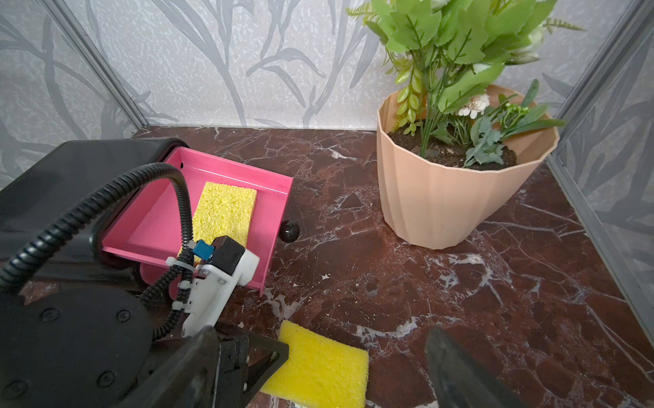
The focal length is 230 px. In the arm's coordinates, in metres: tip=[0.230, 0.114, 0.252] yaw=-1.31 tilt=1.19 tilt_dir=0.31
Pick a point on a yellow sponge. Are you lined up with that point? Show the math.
Yellow sponge: pixel (321, 378)
Where the gripper would land, going straight down: (346, 391)
Error right in the image ~ -0.028 m
Error up in the image ~ 0.011 m
Image right, in the arm's axes = (cos(yaw), sin(yaw)) = (cos(-1.31), sin(-1.31)) = (0.258, -0.966)
Image up, in the arm's axes = (-sin(yaw), cos(yaw)) = (0.966, 0.258)
Move = error right * image right + error up * image up = -0.028 * (0.258, -0.966) + 0.011 * (0.966, 0.258) = (0.003, 0.030) m
Target = tip + move = (0.230, 0.114) + (0.003, 0.030) = (0.233, 0.144) m
Distance to move = sqrt(0.003**2 + 0.030**2) = 0.030 m
Lined up (within 0.02 m)? 0.030 >= 0.02, so no
